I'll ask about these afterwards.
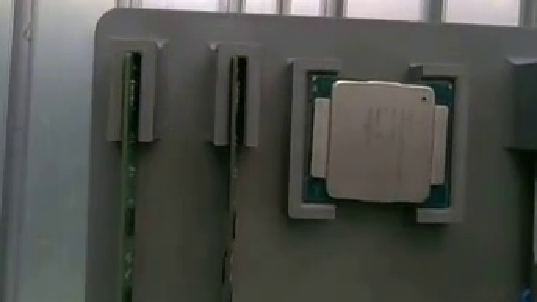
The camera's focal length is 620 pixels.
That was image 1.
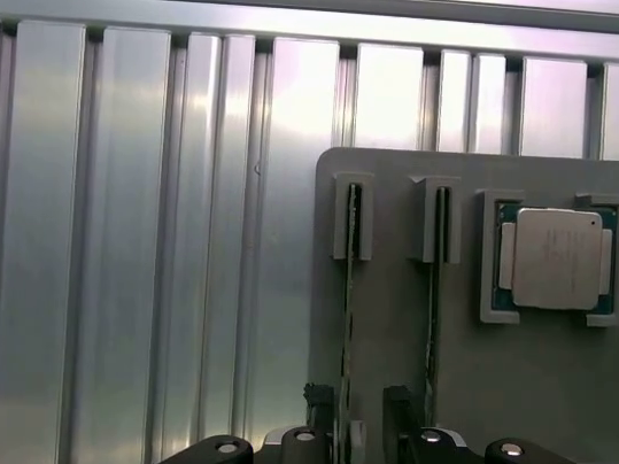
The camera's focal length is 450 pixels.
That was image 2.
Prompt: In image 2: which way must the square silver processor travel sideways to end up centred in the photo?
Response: left

